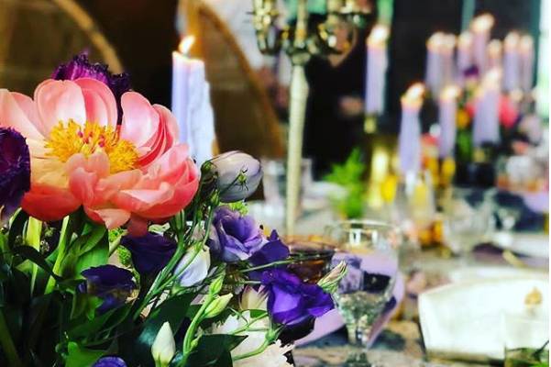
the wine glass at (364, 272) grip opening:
0.2 feet
